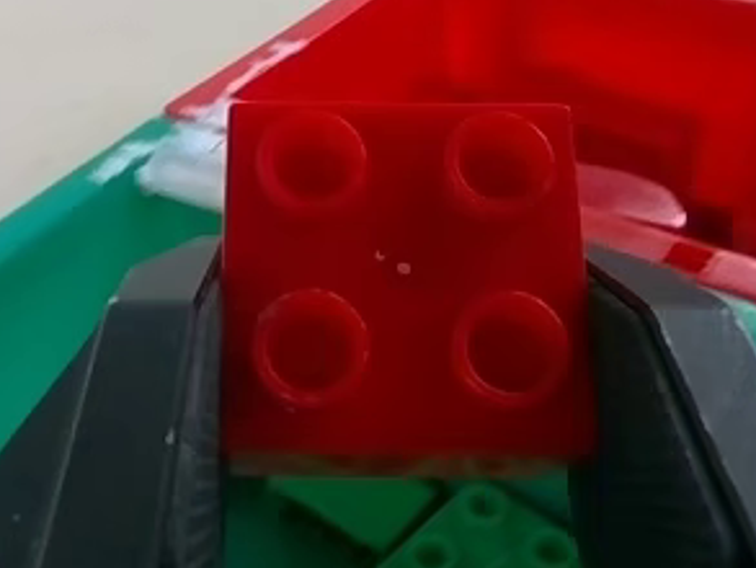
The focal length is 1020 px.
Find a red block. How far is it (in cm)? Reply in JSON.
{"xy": [403, 246], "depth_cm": 9.0}
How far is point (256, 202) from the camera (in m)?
0.092
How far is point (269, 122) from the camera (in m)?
0.093
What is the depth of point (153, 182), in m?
0.219
